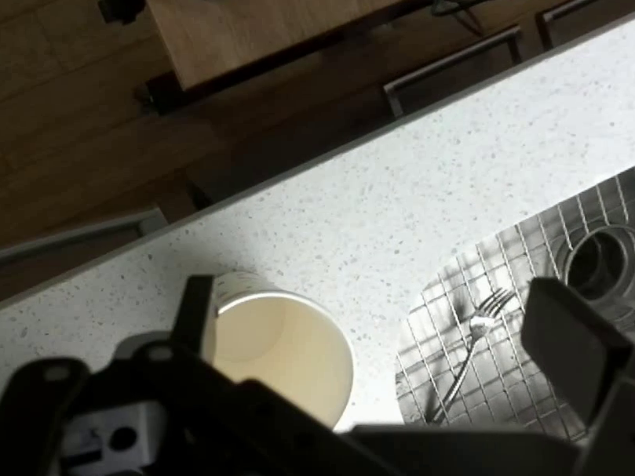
[request] Point (x=580, y=383) and point (x=17, y=96): which of them is farther from the lens?
[reply] point (x=17, y=96)
[request] Could you estimate how far point (x=4, y=121) is from the camera? Give it in inches.
[reply] 46.0
[request] Which is nearer in depth, point (x=623, y=219) or point (x=331, y=330)?
[reply] point (x=331, y=330)
[request] Estimate depth: point (x=8, y=374). Give it in inches.
[reply] 13.7
